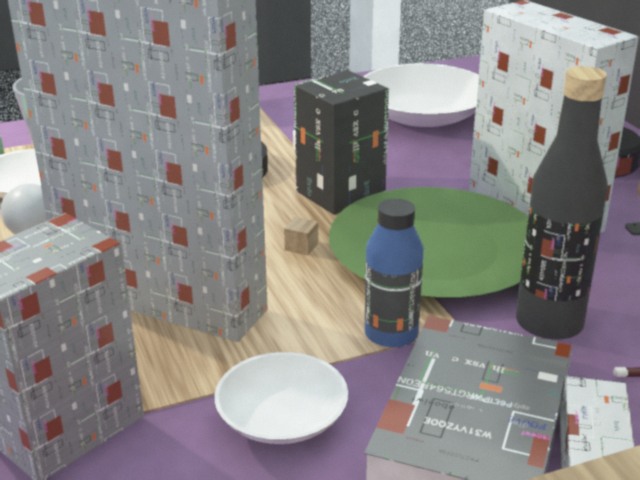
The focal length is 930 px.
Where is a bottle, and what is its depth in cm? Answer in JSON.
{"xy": [393, 276], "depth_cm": 75.8}
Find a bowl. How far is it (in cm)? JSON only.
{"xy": [281, 397], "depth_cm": 73.3}
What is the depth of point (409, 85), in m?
1.28
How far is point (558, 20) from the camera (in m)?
0.90
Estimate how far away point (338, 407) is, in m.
0.70
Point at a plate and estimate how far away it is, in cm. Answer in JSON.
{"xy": [450, 235], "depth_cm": 94.8}
